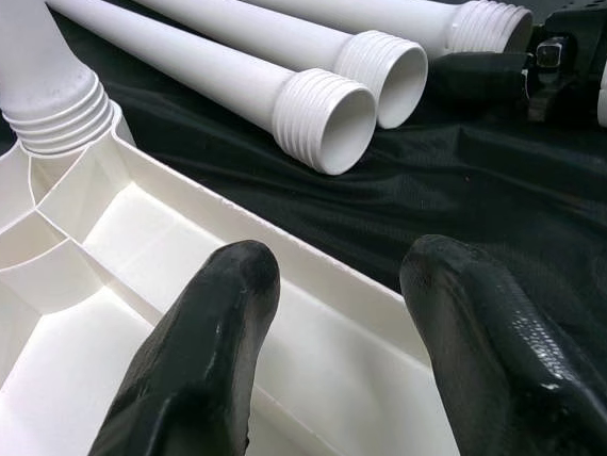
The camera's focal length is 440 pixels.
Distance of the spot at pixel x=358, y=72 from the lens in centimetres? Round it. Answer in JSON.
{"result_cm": 23}
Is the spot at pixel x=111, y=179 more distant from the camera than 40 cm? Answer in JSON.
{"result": false}
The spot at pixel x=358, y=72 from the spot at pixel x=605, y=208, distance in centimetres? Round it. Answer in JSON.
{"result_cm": 13}
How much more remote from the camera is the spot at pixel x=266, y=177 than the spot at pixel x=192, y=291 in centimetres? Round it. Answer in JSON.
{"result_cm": 15}
